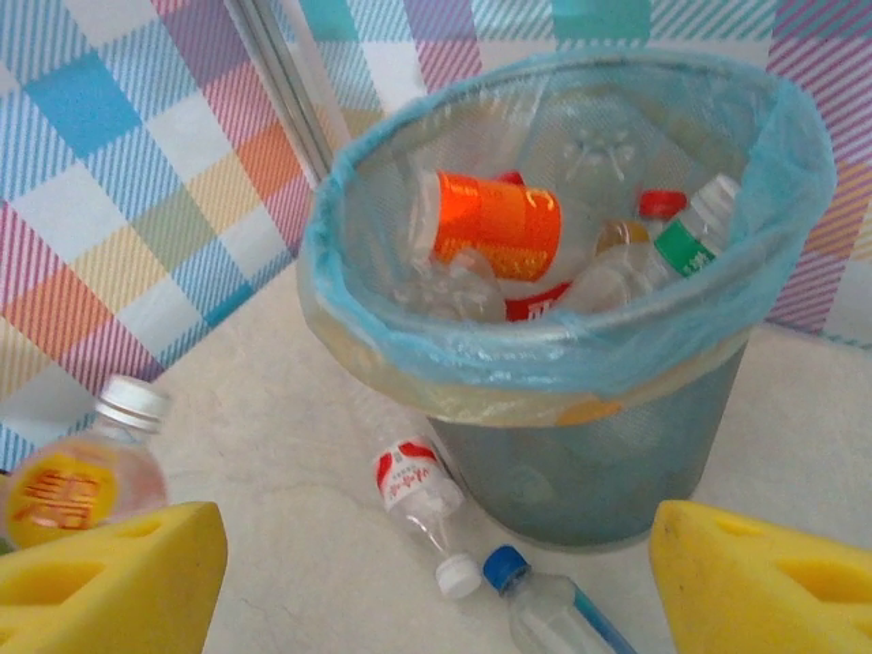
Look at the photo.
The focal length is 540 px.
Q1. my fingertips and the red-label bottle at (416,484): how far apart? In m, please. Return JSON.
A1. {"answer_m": 0.343}

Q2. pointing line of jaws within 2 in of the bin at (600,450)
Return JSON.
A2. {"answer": false}

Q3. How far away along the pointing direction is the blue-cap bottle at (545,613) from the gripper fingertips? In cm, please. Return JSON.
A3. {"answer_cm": 17.3}

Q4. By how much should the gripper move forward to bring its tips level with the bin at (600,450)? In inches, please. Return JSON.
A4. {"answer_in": 6.7}

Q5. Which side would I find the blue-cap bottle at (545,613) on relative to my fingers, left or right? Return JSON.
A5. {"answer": "right"}

